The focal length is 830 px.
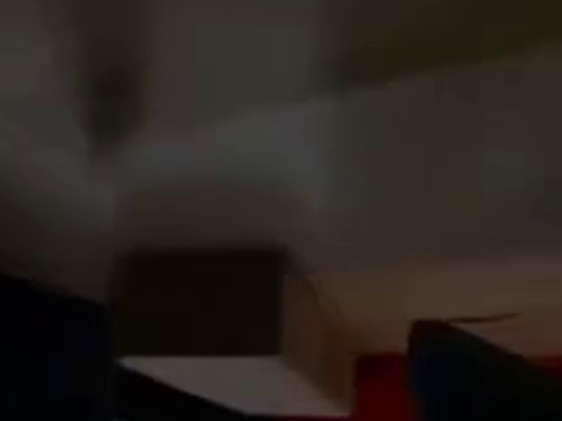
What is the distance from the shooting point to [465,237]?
10.8 cm

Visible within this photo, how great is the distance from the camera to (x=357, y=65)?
67 millimetres

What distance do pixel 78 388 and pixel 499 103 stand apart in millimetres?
47

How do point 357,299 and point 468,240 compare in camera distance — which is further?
point 357,299

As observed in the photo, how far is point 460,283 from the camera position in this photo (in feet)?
0.425

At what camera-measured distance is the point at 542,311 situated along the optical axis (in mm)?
145

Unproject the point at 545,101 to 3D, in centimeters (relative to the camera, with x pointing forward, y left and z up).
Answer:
(7.3, -2.2, 0.9)

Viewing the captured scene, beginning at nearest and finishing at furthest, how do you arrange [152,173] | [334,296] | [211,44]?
[211,44], [152,173], [334,296]

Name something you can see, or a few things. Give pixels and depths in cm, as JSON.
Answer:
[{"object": "tan wooden block", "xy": [221, 335], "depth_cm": 11.4}, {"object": "red brick", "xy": [393, 419], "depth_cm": 18.8}]

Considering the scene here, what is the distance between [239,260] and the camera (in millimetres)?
119

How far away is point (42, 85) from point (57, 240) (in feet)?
0.154

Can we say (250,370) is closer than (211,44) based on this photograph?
No

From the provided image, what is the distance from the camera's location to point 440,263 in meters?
0.119

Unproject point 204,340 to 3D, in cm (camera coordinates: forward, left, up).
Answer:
(11.4, 1.1, -1.8)

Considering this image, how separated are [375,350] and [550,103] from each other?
12.0 centimetres

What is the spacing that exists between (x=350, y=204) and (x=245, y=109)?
1.06 inches

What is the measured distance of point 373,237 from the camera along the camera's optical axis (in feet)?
0.358

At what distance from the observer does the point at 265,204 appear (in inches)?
3.88
